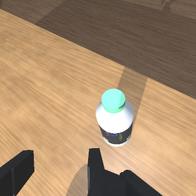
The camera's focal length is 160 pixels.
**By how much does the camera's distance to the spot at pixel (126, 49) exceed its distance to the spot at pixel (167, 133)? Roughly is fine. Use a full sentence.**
Relative to the spot at pixel (167, 133), the spot at pixel (126, 49) is further back by 144 cm.

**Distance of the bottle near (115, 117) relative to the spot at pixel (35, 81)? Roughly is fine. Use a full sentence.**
Taking depth into account, the spot at pixel (35, 81) and the bottle near (115, 117) are 28 cm apart.

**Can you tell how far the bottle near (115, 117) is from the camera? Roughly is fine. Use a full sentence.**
The range from the camera to the bottle near (115, 117) is 21 cm.

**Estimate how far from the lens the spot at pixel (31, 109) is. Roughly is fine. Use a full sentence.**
Looking through the camera, the spot at pixel (31, 109) is about 36 cm away.

